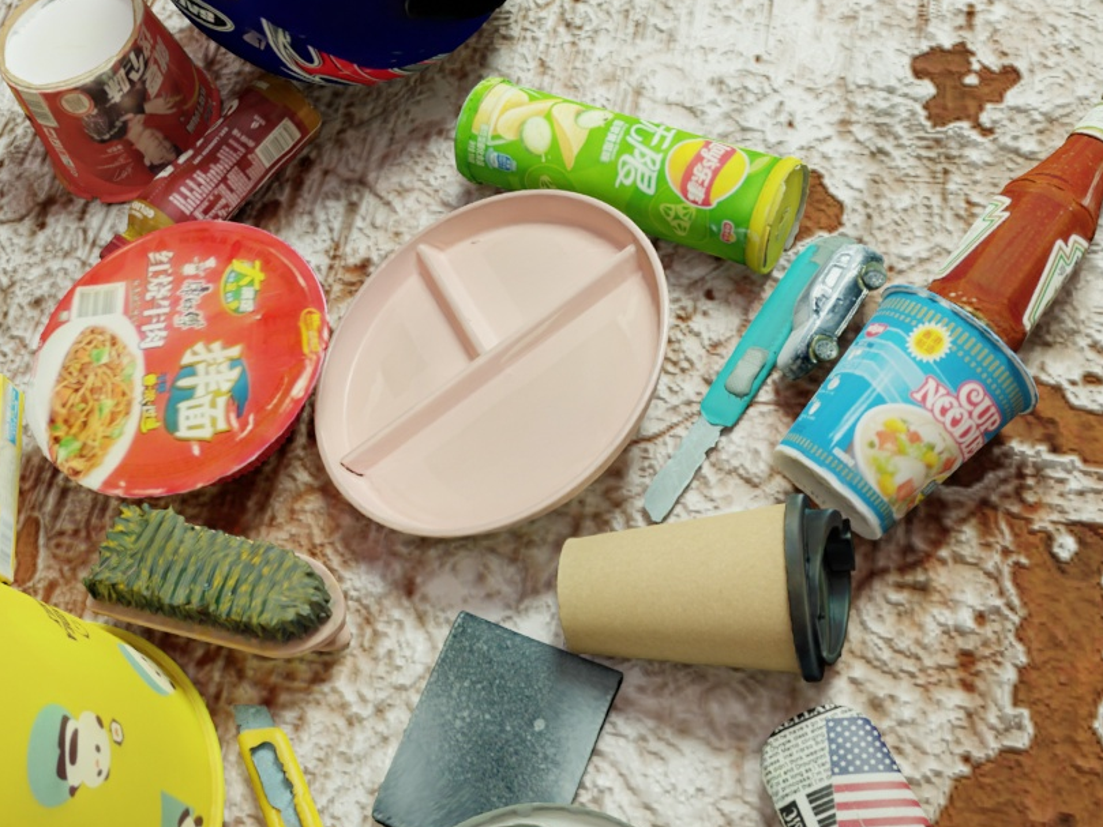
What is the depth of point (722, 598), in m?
0.591
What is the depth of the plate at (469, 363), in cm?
73.1
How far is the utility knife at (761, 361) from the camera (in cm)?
73.0
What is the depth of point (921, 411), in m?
0.611
